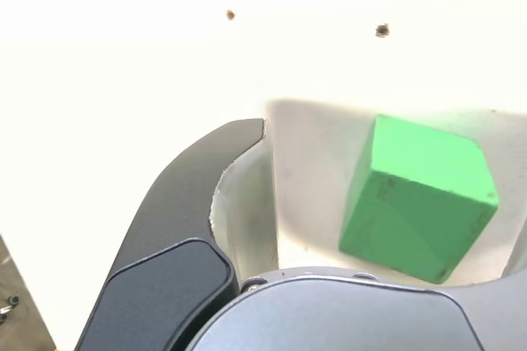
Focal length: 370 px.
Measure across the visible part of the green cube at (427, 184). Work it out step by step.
Actual span ≈ 5.5 cm
Endpoints: (398, 270), (446, 132)
Span in the image = √((446 − 398)² + (270 − 132)²) = 146 px
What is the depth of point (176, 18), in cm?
15.3
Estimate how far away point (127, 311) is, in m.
0.064
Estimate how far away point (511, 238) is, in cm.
15.6
